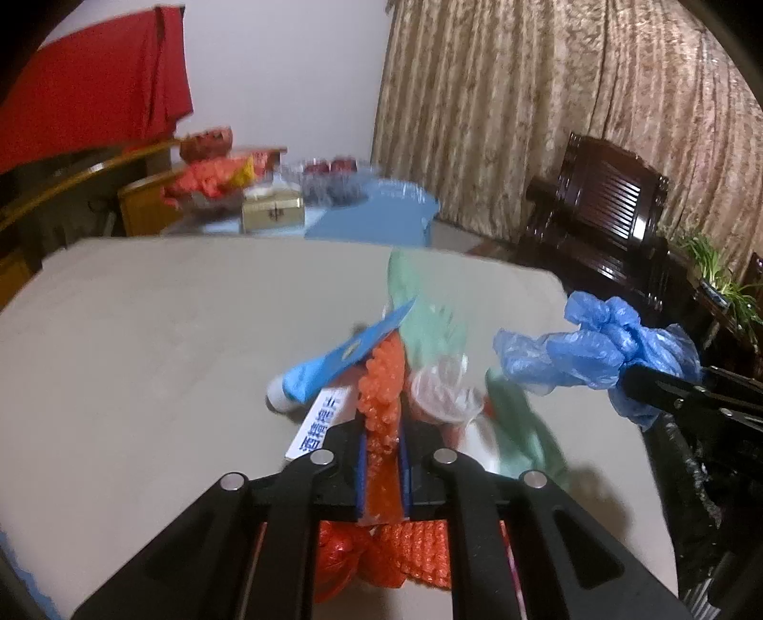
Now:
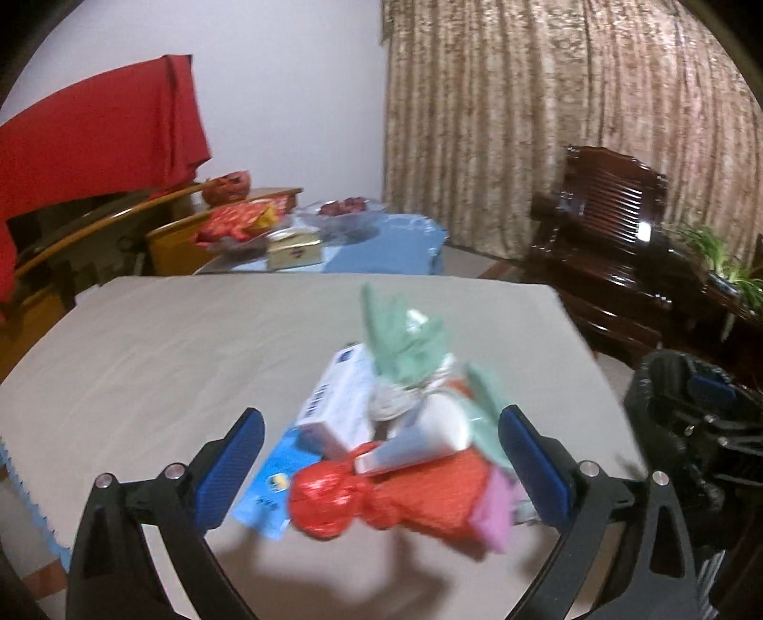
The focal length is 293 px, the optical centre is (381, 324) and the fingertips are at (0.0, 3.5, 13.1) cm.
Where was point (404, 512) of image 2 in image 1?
[411, 570]
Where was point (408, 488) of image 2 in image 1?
[413, 540]
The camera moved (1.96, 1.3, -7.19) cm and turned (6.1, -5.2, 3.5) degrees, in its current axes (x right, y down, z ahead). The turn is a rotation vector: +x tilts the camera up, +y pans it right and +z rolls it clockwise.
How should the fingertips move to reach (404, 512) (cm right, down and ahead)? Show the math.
Same point in image 1: (411, 570)
Lens distortion: too large to triangulate
Depth ≈ 18.1 cm
Right of the camera ≈ 1.7 cm
Down from the camera ≈ 13.7 cm
From the fingertips = (right, down, depth) − fingertips = (1.7, 13.7, 18.1) − (0.0, 3.5, 13.1) = (1.7, 10.2, 5.0) cm
Between the fingers? no
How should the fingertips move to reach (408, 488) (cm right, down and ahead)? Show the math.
Same point in image 1: (413, 540)
Lens distortion: too large to triangulate
Depth ≈ 19.5 cm
Right of the camera ≈ 2.1 cm
Down from the camera ≈ 12.3 cm
From the fingertips = (right, down, depth) − fingertips = (2.1, 12.3, 19.5) − (0.0, 3.5, 13.1) = (2.1, 8.8, 6.4) cm
Between the fingers? no
